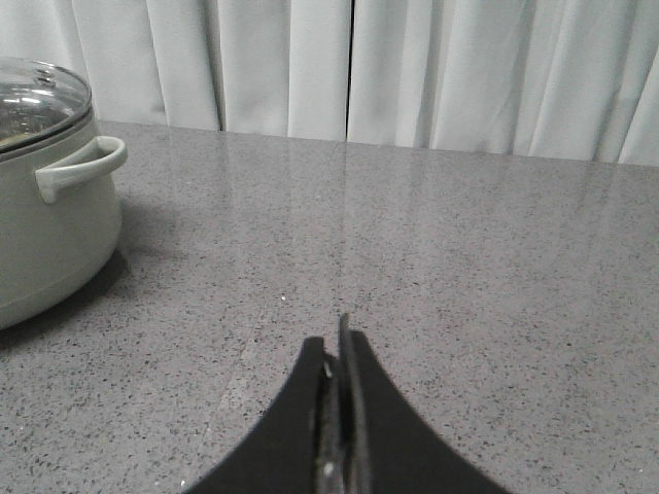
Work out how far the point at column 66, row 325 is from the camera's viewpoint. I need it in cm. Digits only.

38.6

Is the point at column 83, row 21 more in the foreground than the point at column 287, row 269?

No.

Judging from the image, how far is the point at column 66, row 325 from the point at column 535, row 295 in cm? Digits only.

37.9

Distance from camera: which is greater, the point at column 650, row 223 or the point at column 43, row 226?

point at column 650, row 223

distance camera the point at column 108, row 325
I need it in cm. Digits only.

38.7

